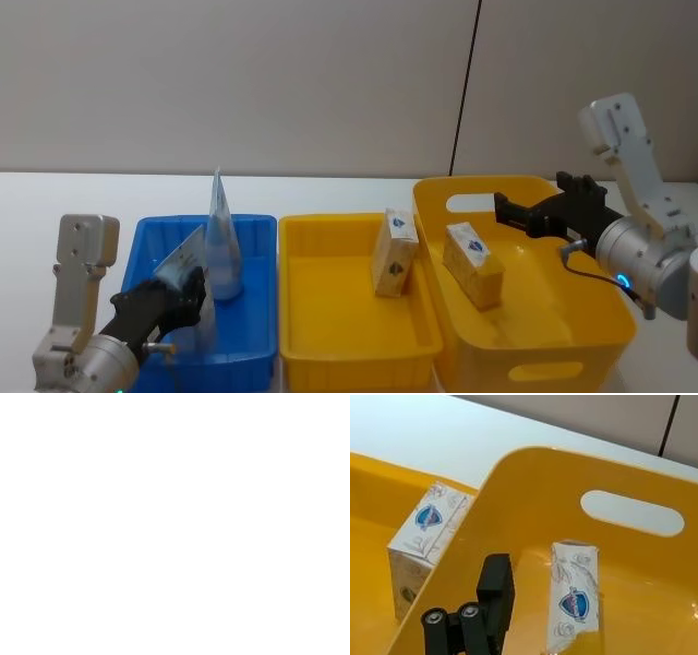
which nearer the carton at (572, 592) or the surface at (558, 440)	The carton at (572, 592)
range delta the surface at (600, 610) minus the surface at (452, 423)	-0.28 m
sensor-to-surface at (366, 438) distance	0.53 m
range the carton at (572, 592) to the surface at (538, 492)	0.11 m
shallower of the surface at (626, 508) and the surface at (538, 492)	The surface at (538, 492)
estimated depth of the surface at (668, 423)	0.50 m
